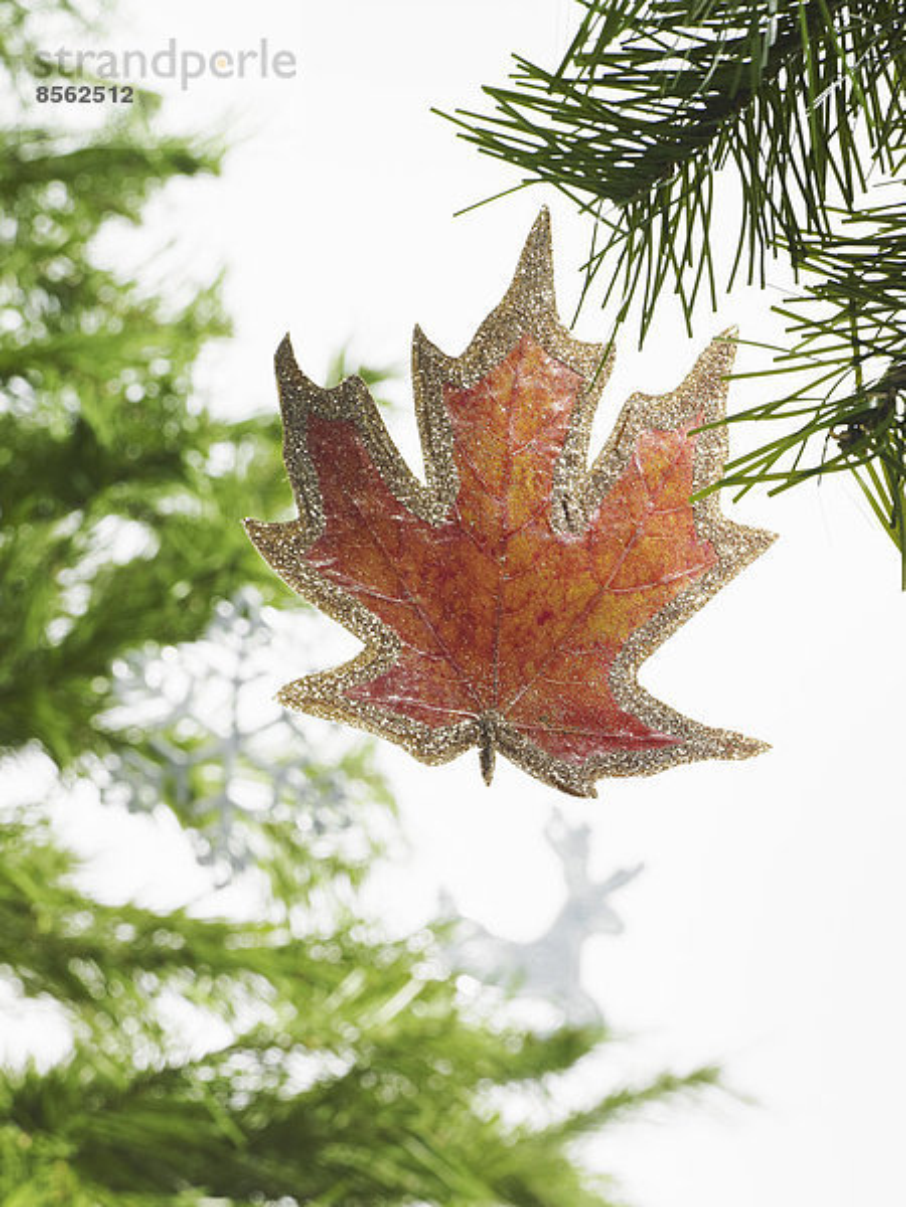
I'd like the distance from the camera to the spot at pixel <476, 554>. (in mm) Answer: Measured from the camera, the spot at pixel <476, 554> is 341 mm away.
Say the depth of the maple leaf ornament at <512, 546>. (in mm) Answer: The camera is separated from the maple leaf ornament at <512, 546> by 340 mm.
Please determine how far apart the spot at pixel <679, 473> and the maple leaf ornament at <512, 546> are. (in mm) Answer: The estimated distance from the maple leaf ornament at <512, 546> to the spot at pixel <679, 473> is 33 mm.
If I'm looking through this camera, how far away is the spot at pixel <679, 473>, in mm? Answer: The camera sees the spot at pixel <679, 473> at a depth of 346 mm.
